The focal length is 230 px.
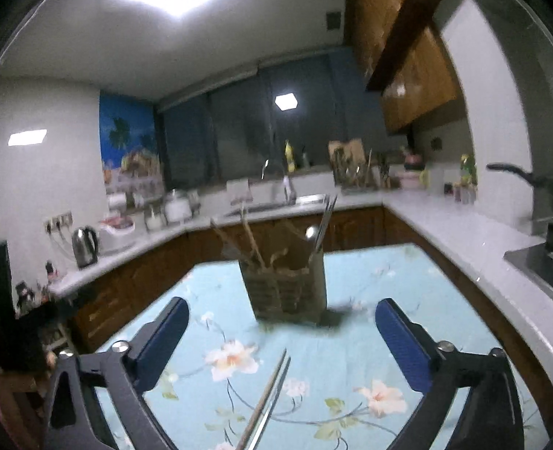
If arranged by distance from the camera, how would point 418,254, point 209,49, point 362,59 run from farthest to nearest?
point 209,49
point 362,59
point 418,254

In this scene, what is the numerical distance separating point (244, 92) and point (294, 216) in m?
1.52

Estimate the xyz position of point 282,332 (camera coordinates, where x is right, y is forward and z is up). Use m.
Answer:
(0.011, 0.383, -0.199)

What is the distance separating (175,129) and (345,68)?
1.97m

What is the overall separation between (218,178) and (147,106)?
1.33 m

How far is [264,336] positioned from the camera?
380 mm

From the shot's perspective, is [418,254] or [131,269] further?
[131,269]

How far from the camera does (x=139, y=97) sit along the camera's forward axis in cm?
189.0

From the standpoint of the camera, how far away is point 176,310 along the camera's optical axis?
0.09m

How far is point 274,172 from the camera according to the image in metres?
1.97

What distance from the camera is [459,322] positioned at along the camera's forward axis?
0.865 ft

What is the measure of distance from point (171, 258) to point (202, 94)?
183.5 cm

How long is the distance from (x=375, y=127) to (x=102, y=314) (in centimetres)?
244.1

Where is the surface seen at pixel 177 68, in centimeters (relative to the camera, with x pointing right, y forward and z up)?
(-95.9, 163.2, 151.7)

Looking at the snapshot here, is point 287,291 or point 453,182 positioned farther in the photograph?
point 453,182

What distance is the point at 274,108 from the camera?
1995 mm

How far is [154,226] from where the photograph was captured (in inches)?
70.67

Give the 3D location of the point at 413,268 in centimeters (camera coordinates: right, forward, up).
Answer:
(35.1, 49.0, -10.8)

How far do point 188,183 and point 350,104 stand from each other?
6.201 feet

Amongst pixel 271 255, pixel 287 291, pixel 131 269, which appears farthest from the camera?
pixel 131 269

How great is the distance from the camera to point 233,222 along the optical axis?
152.5 centimetres

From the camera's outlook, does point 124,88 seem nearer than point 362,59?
No

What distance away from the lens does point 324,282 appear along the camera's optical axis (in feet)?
1.35
